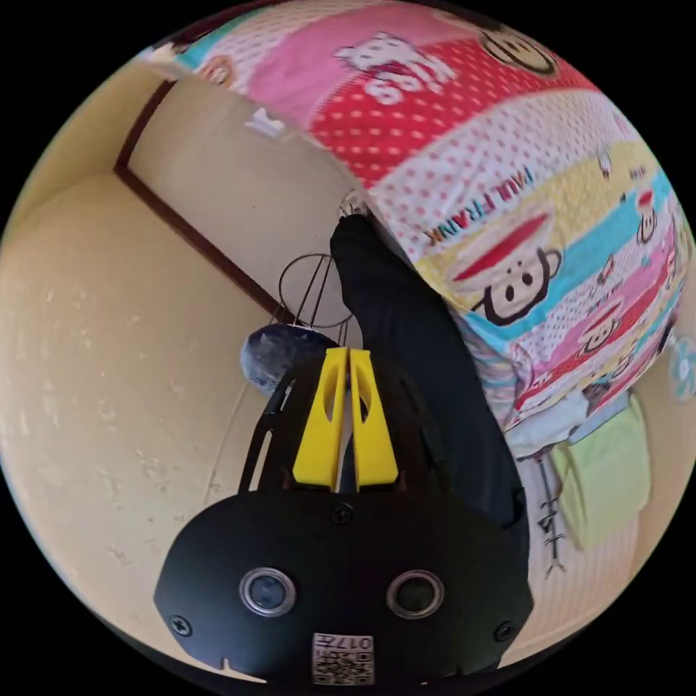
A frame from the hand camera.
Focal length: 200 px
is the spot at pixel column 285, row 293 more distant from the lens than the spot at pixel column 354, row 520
Yes

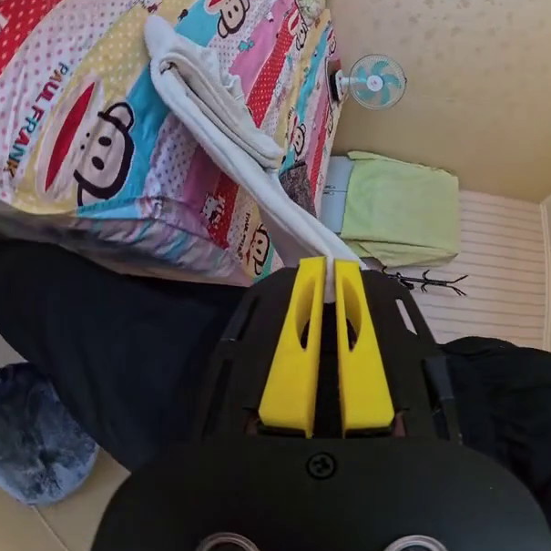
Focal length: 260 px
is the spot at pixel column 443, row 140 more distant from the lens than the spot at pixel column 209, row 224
Yes

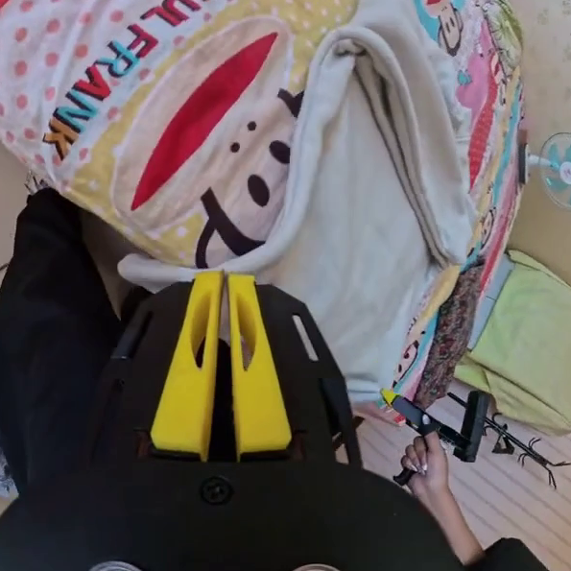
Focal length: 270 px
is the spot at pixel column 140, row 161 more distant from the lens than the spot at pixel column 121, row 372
Yes

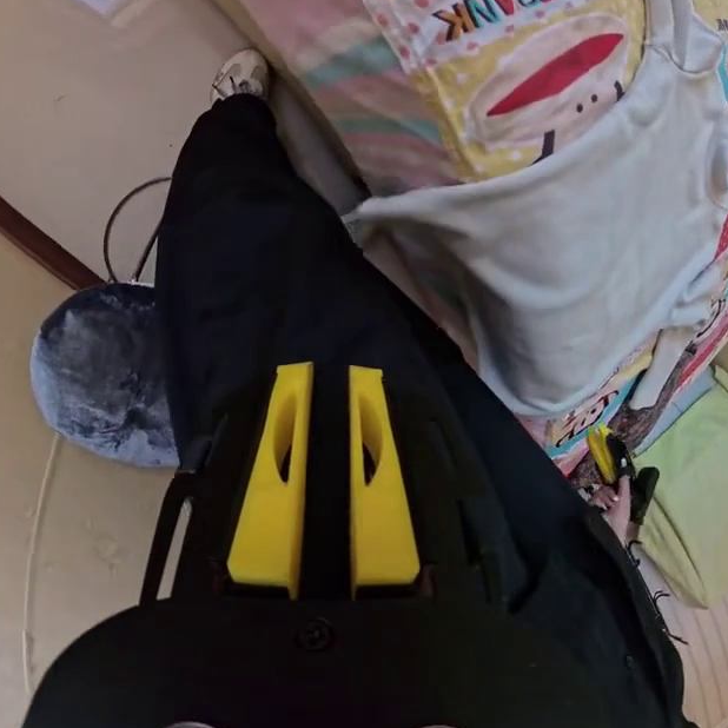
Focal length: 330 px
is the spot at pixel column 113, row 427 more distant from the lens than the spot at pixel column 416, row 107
Yes

